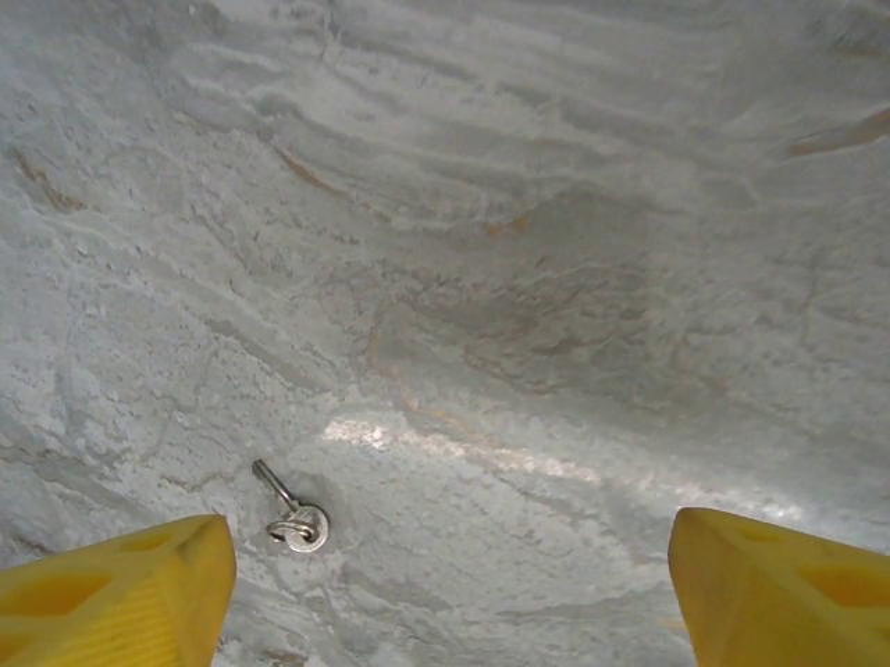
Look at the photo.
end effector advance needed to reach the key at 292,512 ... 2.6 in
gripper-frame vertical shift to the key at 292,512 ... down 2.2 in
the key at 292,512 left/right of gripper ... left
